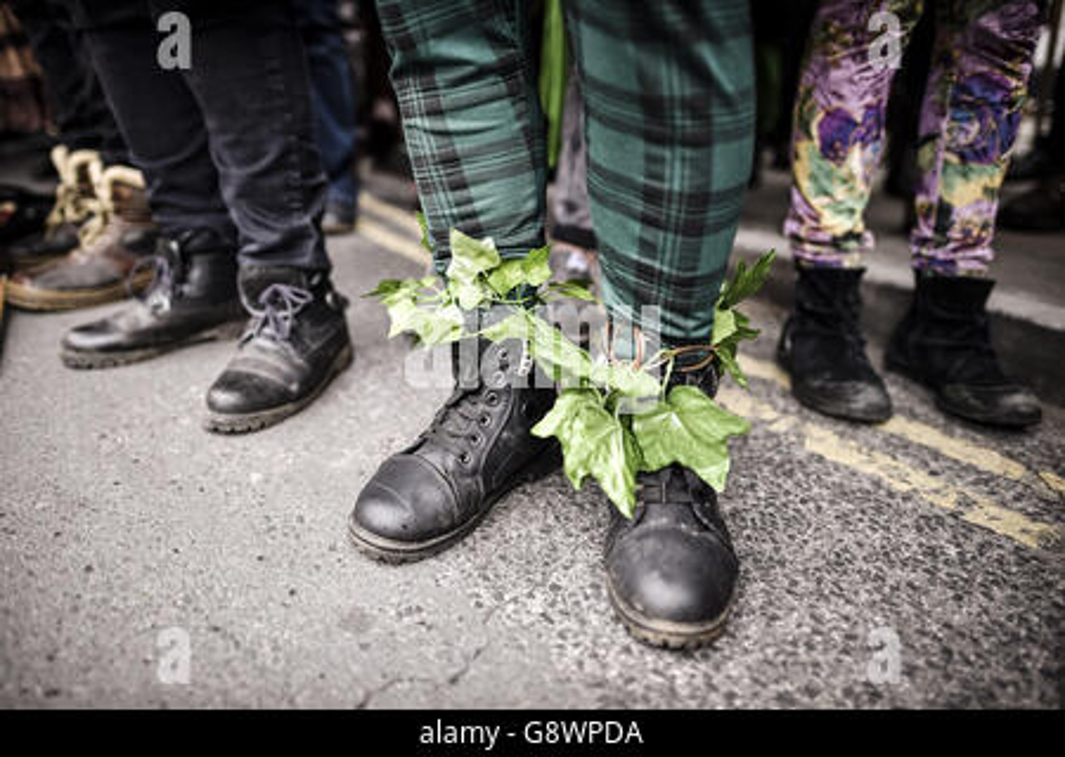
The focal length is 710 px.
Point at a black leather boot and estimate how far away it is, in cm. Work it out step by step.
Pixel: (673, 554)
Edge pixels: (666, 646), (685, 374)
Size in the image = √((685 − 666)² + (646 − 374)²) = 273 px
Real size ≈ 19.9 cm
Depth = focal length × real size ÷ size in the image = 710 × 19.9 ÷ 273 = 51.8 cm
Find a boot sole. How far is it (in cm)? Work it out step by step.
Pixel: (455, 535)
Edge pixels: (370, 557), (559, 464)
Size in the image = √((559 − 370)² + (557 − 464)²) = 211 px
Real size ≈ 16.9 cm
Depth = focal length × real size ÷ size in the image = 710 × 16.9 ÷ 211 = 56.9 cm
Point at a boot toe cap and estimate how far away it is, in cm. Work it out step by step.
Pixel: (673, 576)
Edge pixels: (607, 564), (734, 587)
Size in the image = √((734 − 607)² + (587 − 564)²) = 129 px
Real size ≈ 9.4 cm
Depth = focal length × real size ÷ size in the image = 710 × 9.4 ÷ 129 = 51.7 cm
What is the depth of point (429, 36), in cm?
51.9
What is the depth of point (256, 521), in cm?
62.9
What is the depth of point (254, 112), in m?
0.741
